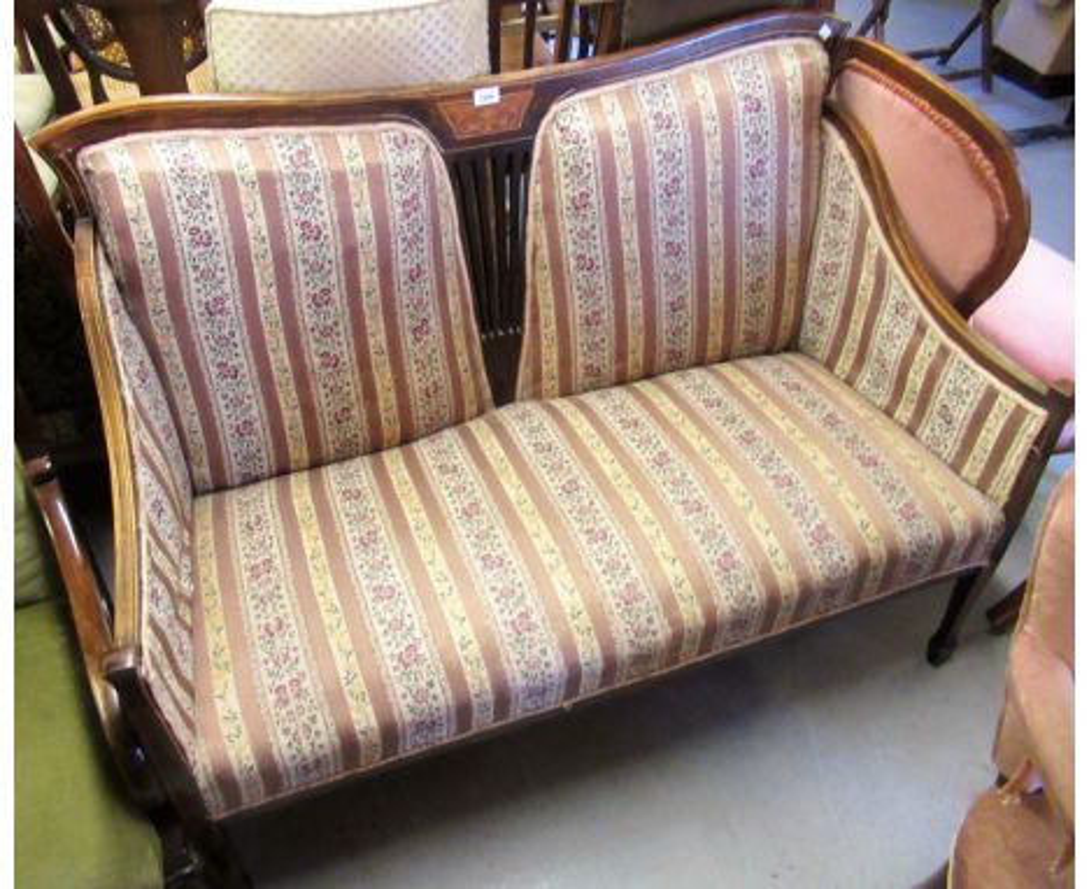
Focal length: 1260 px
- approx. length of the sofa arm support @ (140, 506): 2.1 feet
- the seat cushion @ (550, 564) maximum length: 3.3 feet
- estimated width of the chair back cushion @ (294, 292): 1.7 feet
